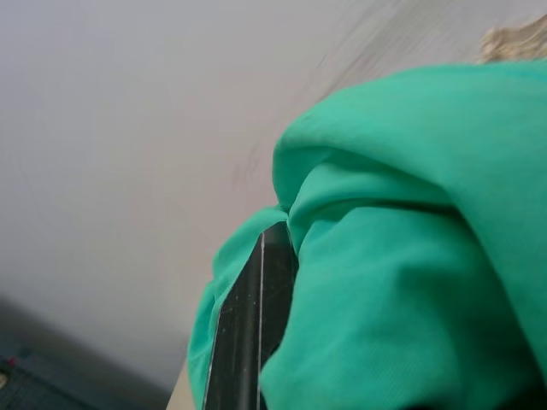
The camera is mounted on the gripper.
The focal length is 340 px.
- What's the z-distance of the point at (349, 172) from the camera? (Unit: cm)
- approximately 6.9 centimetres
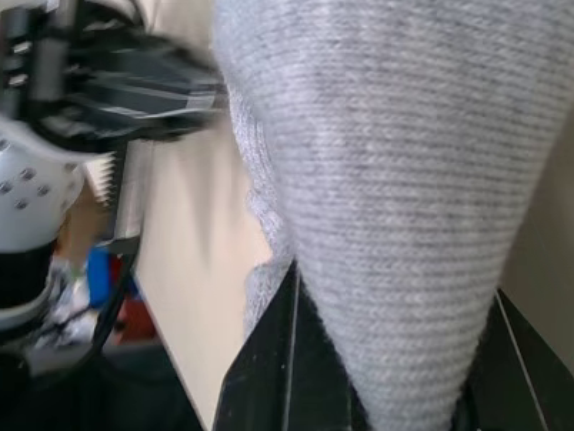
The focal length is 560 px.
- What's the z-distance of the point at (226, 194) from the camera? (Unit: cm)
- approximately 24.8 centimetres
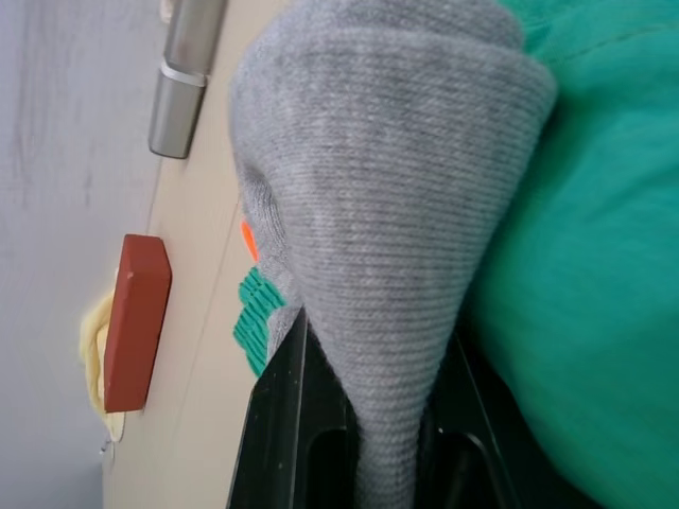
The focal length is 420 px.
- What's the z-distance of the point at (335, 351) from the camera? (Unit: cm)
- approximately 5.9 centimetres
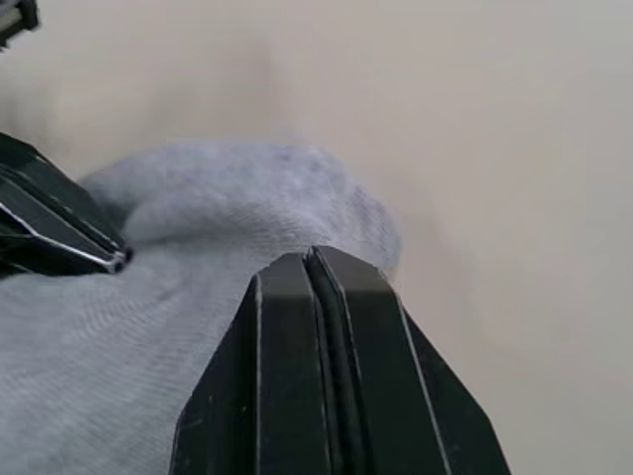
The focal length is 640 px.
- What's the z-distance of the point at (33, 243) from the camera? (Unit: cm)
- approximately 13.5 centimetres
